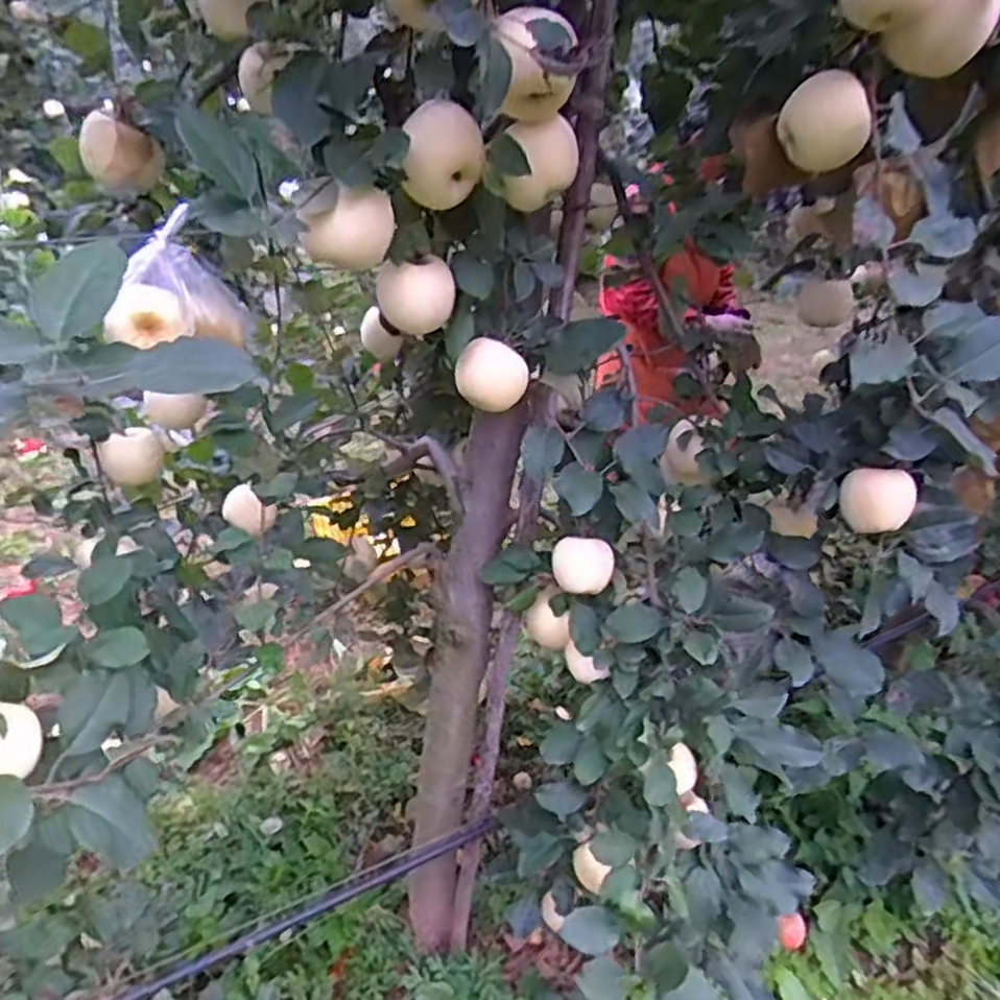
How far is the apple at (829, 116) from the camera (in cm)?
63.7
